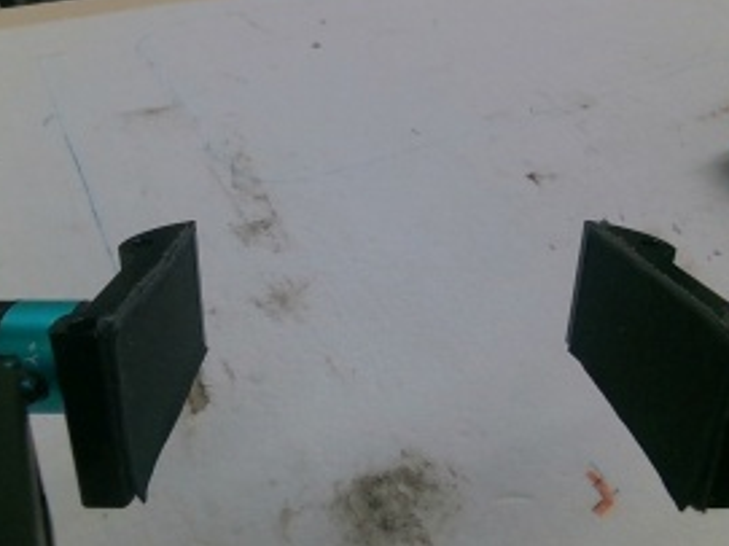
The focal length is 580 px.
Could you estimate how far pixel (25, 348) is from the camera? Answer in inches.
About 3.0 in
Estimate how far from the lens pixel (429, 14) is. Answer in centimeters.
About 38.1 cm
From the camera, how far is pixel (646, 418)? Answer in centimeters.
About 9.0 cm
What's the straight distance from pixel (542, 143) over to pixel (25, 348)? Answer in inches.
About 9.8 in
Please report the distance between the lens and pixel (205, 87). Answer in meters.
About 0.286 m
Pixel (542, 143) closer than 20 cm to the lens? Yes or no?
No
